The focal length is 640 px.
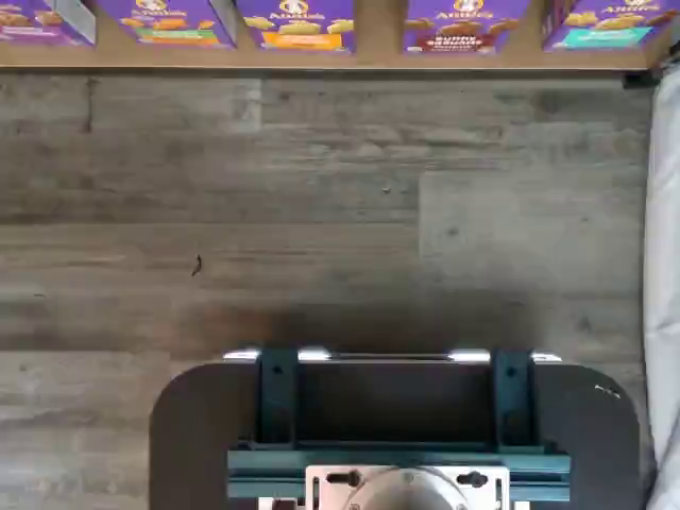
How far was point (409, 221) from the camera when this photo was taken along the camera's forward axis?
3.742 feet

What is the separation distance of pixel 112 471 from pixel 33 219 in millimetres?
484

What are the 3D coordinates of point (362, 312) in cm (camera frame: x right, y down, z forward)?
(2.5, 8.3, 114.9)

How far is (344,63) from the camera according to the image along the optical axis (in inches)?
43.94

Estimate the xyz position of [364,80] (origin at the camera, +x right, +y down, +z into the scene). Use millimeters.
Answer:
(28, -331, 1139)

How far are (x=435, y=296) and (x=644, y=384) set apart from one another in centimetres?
39.4

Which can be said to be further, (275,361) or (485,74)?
(485,74)

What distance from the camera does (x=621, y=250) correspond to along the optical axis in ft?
3.695

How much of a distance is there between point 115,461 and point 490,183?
849 mm

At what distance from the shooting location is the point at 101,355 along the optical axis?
1180 mm

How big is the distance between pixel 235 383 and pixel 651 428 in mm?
790

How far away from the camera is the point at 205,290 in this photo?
116.1 centimetres

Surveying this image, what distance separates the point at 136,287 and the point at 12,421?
0.346 m

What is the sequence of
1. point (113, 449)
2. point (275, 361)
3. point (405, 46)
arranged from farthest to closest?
point (113, 449), point (405, 46), point (275, 361)

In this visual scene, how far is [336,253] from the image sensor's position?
1.147 m

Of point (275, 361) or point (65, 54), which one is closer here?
point (275, 361)

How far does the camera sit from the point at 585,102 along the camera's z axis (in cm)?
112.4

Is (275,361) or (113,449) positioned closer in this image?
(275,361)

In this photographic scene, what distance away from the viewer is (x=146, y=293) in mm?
1168

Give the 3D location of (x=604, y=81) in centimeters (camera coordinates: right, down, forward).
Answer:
(44.3, -32.2, 112.1)

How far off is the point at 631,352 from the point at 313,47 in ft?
2.507

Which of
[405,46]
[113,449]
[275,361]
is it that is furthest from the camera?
[113,449]

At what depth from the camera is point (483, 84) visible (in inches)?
44.56
